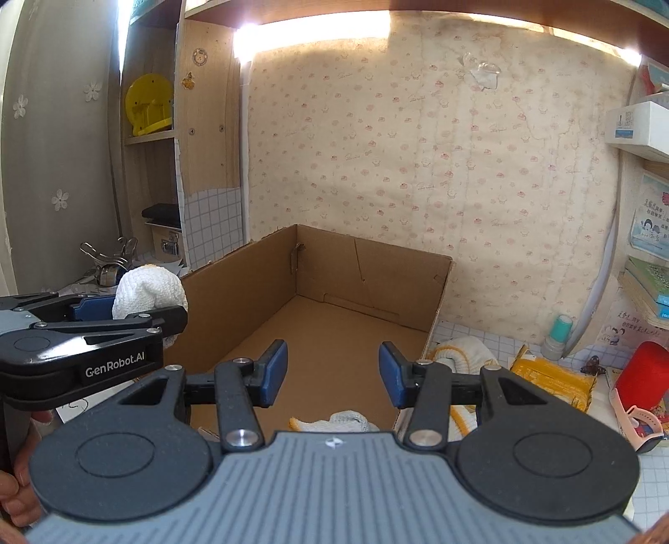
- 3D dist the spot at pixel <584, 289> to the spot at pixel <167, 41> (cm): 88.4
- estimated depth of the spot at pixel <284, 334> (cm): 41.3
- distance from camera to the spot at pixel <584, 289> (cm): 33.5
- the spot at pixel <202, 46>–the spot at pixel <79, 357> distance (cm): 48.7
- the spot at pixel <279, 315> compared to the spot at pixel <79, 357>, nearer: spot at pixel <79, 357>
